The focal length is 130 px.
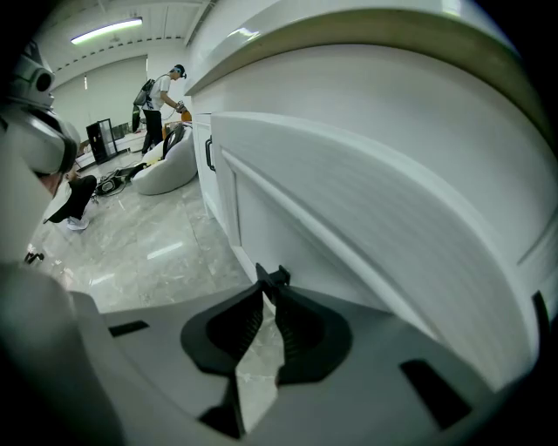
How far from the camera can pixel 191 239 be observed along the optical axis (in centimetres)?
77.8

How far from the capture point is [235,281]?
61.4 cm

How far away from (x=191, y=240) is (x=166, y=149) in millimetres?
1136

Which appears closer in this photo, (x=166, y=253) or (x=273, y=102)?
(x=273, y=102)

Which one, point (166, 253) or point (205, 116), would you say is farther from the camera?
point (166, 253)

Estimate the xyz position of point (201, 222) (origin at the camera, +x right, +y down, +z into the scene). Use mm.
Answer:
(-524, -5, 885)

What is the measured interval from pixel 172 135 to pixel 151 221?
3.165 ft

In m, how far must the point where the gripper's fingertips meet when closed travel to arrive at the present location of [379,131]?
0.154

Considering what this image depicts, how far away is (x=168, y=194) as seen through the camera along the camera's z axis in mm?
1146

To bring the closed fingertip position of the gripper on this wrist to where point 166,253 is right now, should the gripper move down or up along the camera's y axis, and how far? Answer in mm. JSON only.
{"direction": "down", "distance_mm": 136}

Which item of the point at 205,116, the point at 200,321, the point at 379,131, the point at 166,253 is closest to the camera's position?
the point at 200,321

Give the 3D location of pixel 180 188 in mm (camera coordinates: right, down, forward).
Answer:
(-1000, -372, 1220)

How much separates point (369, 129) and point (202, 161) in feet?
2.236

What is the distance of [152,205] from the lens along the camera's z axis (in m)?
1.023

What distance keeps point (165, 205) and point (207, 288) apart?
37.63 inches

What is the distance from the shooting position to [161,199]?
1.083 m

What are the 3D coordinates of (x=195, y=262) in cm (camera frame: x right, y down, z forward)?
(-44.5, 22.3, 66.8)

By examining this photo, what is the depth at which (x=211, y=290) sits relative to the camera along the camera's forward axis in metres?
0.574

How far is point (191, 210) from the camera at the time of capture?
0.977 metres

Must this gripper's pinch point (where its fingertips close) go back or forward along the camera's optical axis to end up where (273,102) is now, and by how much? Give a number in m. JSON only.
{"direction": "forward", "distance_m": 0.034}

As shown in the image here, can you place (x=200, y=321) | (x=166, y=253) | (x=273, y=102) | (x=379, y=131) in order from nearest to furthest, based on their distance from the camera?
(x=200, y=321) → (x=379, y=131) → (x=273, y=102) → (x=166, y=253)

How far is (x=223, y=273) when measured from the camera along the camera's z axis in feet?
2.089

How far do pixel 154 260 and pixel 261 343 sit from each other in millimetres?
767

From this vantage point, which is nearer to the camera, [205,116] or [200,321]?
[200,321]

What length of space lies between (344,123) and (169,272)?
0.909m

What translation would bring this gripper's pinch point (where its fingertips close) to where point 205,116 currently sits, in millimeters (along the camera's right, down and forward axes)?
(-244, -443, 263)

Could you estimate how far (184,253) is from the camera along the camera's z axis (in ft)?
2.293
